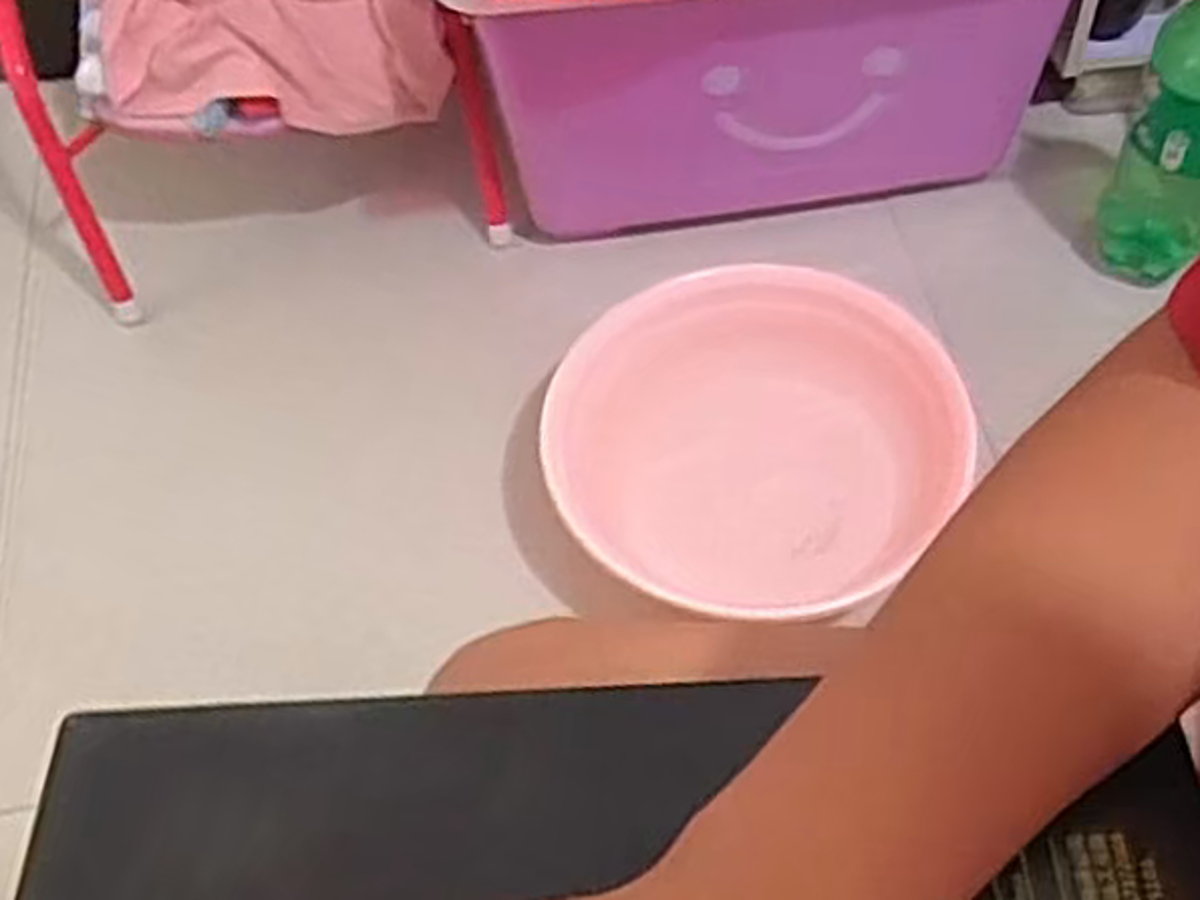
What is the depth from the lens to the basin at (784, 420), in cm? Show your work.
Edges: (536, 442), (980, 442)
Physical span parallel to the image plane ≈ 35.3 cm
Span in pixels = 980 - 536 = 444 px
Focal length ≈ 1270 px
Distance = focal length · physical span / span in pixels = 1270 · 35.3 / 444 = 101.0 cm
